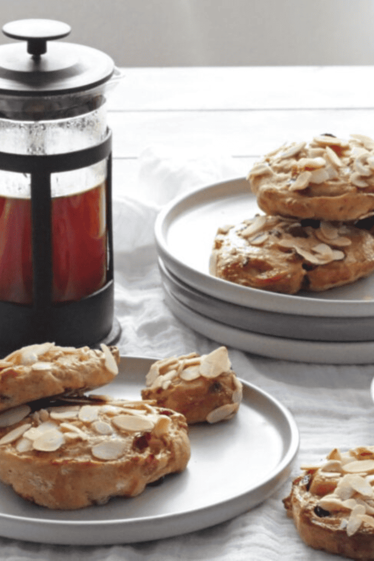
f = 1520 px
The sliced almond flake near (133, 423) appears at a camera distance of 752 millimetres.
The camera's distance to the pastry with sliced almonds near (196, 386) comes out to 813 millimetres.
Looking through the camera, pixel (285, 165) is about 944 millimetres away.
